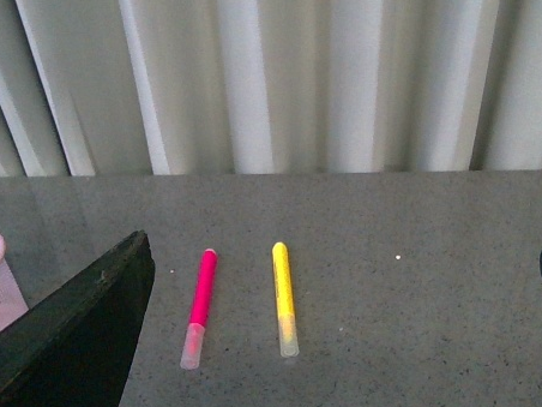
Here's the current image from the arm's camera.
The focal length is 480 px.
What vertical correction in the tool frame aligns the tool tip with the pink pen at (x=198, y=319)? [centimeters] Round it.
The gripper should go 29 centimeters down.
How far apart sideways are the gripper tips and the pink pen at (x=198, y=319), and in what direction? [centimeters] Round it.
From here, 10 centimeters to the left.
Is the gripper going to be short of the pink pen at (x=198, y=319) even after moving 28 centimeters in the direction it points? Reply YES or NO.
NO
